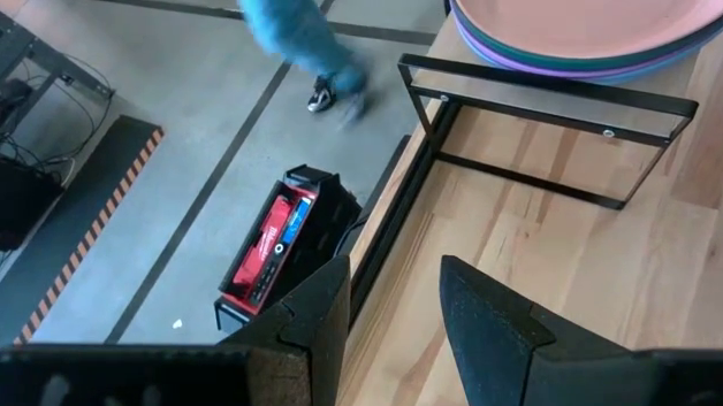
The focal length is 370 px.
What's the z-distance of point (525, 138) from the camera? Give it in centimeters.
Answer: 43.5
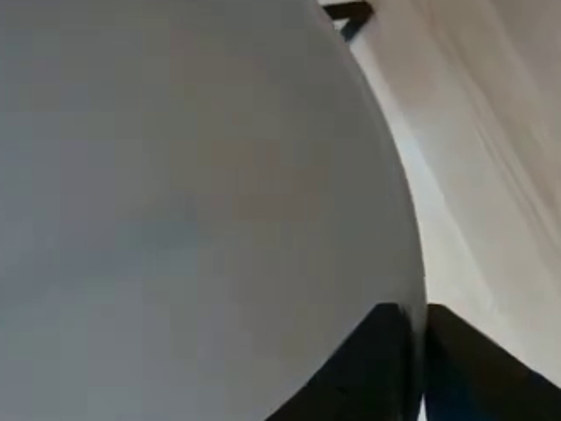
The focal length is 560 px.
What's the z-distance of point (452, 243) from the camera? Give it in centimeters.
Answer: 35.3
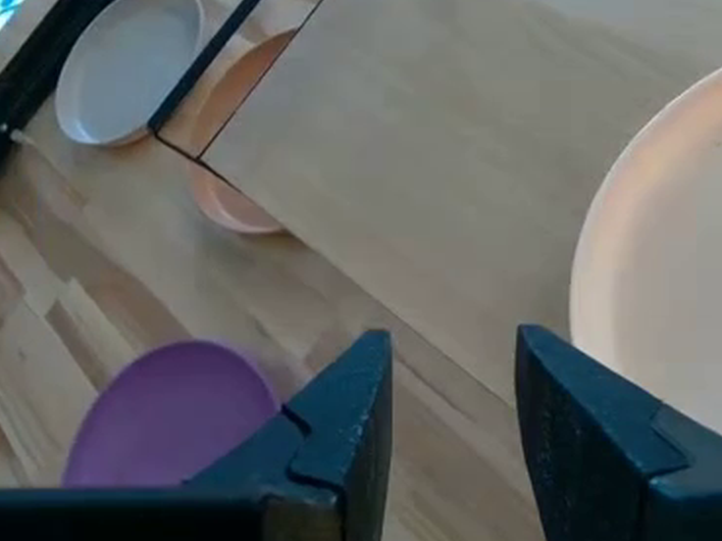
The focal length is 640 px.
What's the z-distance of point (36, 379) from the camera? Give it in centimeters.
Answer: 56.7
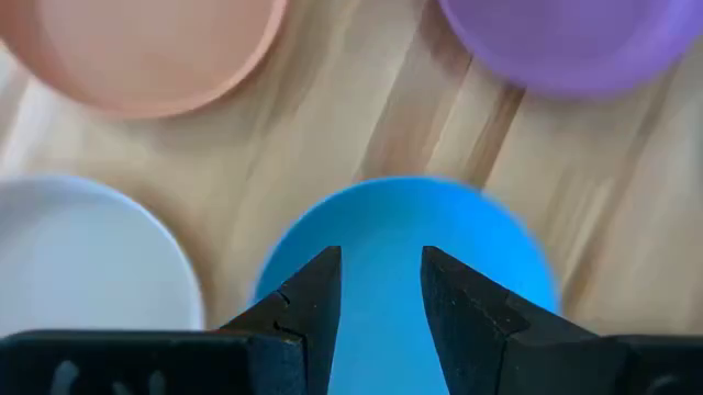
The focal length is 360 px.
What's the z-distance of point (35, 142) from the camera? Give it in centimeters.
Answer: 23.5
